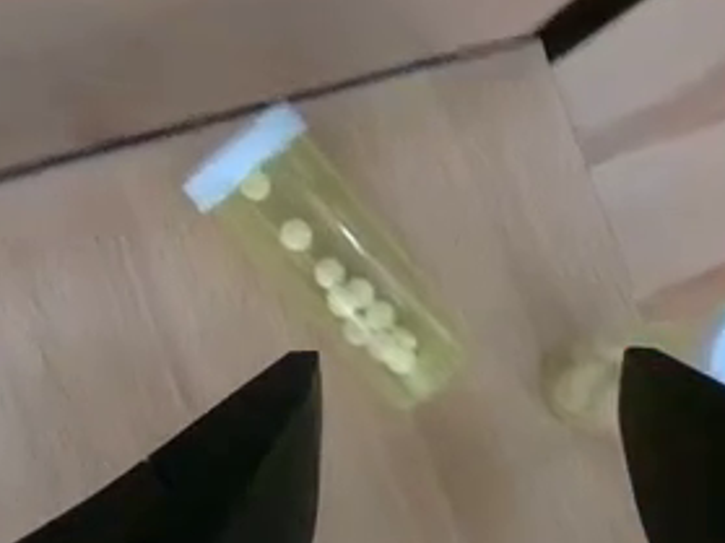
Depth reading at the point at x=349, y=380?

18.0 centimetres

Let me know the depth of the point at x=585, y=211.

20.3 centimetres

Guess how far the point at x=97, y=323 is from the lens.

16.7 centimetres

